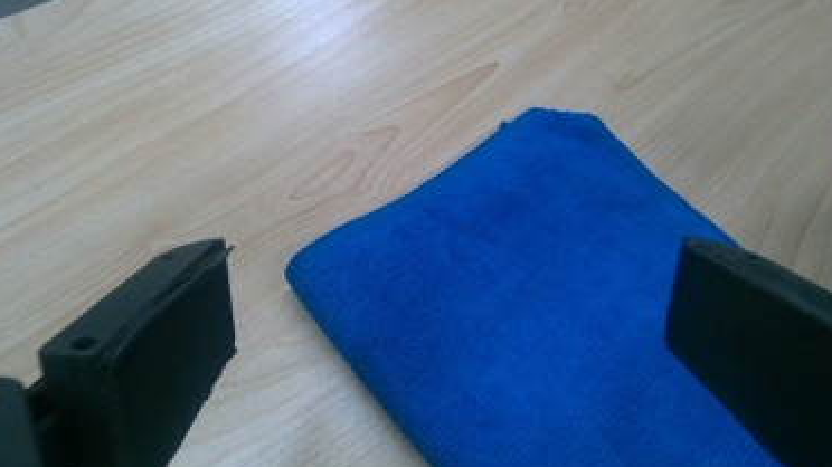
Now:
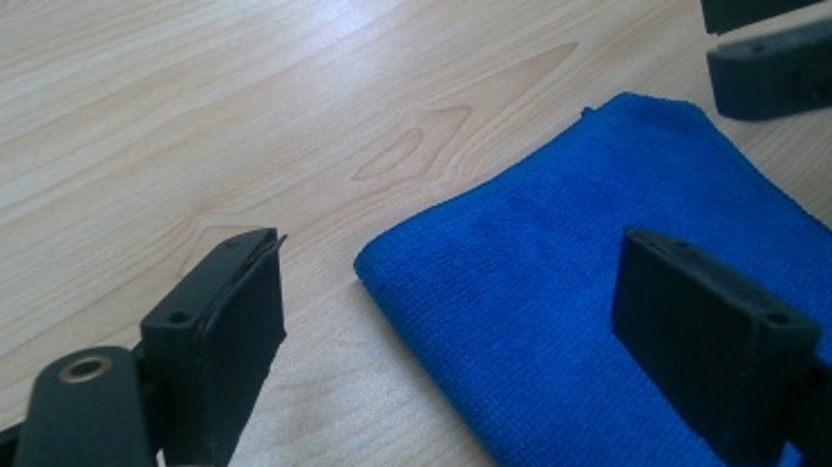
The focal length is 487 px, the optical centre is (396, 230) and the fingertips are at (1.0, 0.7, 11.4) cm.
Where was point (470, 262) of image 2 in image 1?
[385, 267]
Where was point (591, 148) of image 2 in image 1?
[501, 160]
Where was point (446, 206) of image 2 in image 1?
[367, 219]
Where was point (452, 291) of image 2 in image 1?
[367, 293]
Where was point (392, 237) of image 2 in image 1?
[315, 249]
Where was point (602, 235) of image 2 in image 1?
[509, 237]
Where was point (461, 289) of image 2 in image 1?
[374, 290]
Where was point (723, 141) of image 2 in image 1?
[621, 148]
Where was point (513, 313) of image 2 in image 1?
[423, 310]
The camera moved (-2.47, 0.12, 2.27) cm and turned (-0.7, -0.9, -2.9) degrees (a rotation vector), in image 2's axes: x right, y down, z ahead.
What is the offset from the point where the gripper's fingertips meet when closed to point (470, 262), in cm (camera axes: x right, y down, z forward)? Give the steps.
Same point in image 1: (385, 267)
Lens distortion: small
With the camera's turn undone = (385, 267) rotated by (0.7, 0.9, 2.9) degrees = (391, 261)
Disparity in x = 391 − 470 = -79 px
Pixels from centre = 391 − 396 = -5 px
Depth = (focal length × move right − pixels from centre × move ahead) ÷ disparity = (487 × (-2.47) − (-5) × 2.27) ÷ (-79) = (-1202.89 − (-11.35)) ÷ (-79) = -1191.54 ÷ (-79) = 15.1 cm
Right of the camera = (x − centre x) × depth ÷ focal length = (470 − 396) × 15.1 ÷ 487 = 2.3 cm
Down from the camera = (y − centre y) × depth ÷ focal length = (262 − 230) × 15.1 ÷ 487 = 1.0 cm
Offset = (right, down, depth) − fingertips = (2.3, 1.0, 15.1) − (1.0, 0.7, 11.4) = (1.3, 0.3, 3.7) cm
Is that point where the fingertips would close? no
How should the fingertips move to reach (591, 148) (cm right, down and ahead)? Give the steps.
Same point in image 1: (501, 160)
Lens distortion: small
With the camera's turn undone = (501, 160) rotated by (0.7, 0.9, 2.9) degrees = (513, 159)
Disparity in x = 513 − 591 = -78 px
Pixels from centre = 513 − 396 = 117 px
Depth = (focal length × move right − pixels from centre × move ahead) ÷ disparity = (487 × (-2.47) − 117 × 2.27) ÷ (-78) = (-1202.89 − 265.59) ÷ (-78) = -1468.48 ÷ (-78) = 18.8 cm
Right of the camera = (x − centre x) × depth ÷ focal length = (591 − 396) × 18.8 ÷ 487 = 7.5 cm
Down from the camera = (y − centre y) × depth ÷ focal length = (148 − 230) × 18.8 ÷ 487 = -3.2 cm
Offset = (right, down, depth) − fingertips = (7.5, -3.2, 18.8) − (1.0, 0.7, 11.4) = (6.5, -3.9, 7.4) cm
Is that point where the fingertips would close? no
